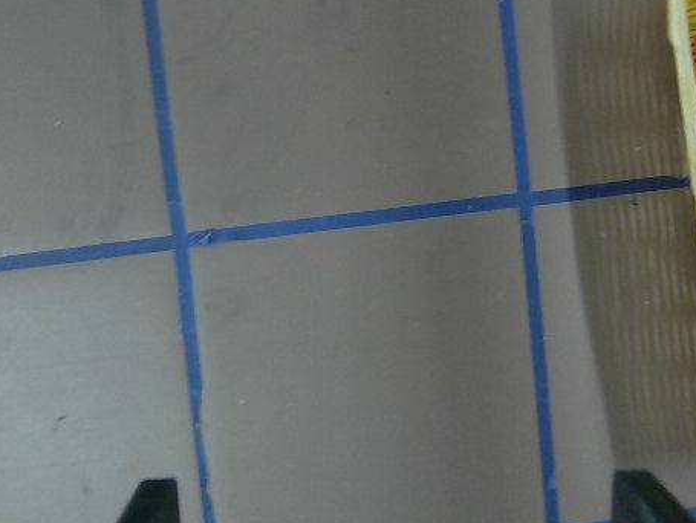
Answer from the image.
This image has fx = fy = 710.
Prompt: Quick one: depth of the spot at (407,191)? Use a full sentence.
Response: In camera coordinates, the spot at (407,191) has a depth of 484 millimeters.

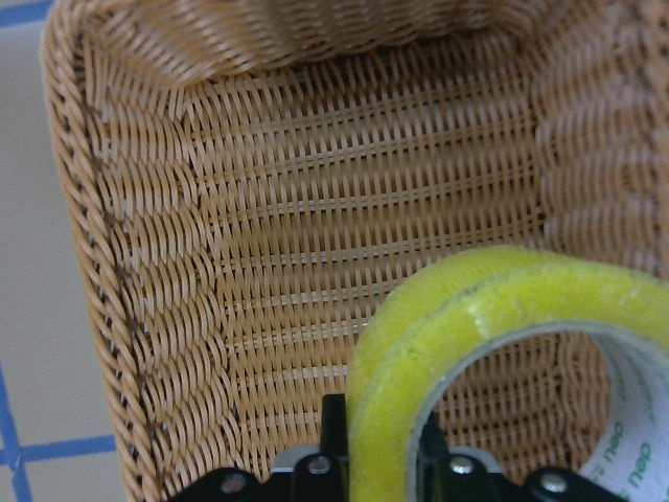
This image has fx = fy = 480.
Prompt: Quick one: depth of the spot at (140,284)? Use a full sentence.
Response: In camera coordinates, the spot at (140,284) has a depth of 230 millimeters.

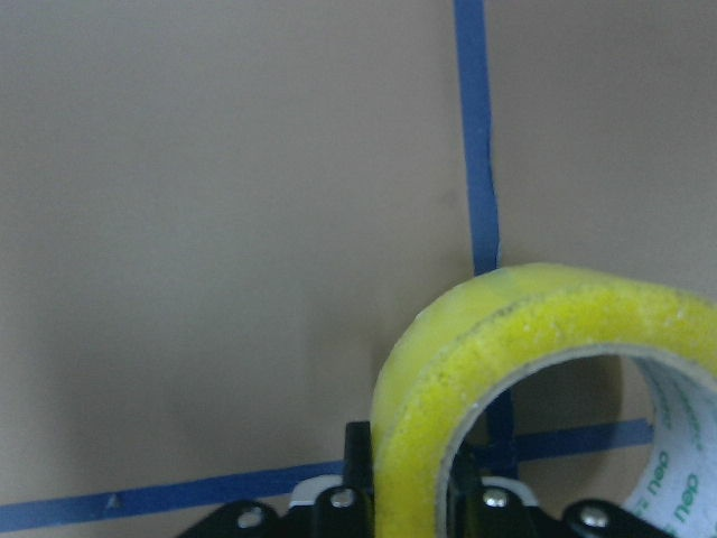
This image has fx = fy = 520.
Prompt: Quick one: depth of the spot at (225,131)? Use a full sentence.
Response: In camera coordinates, the spot at (225,131) has a depth of 189 millimeters.

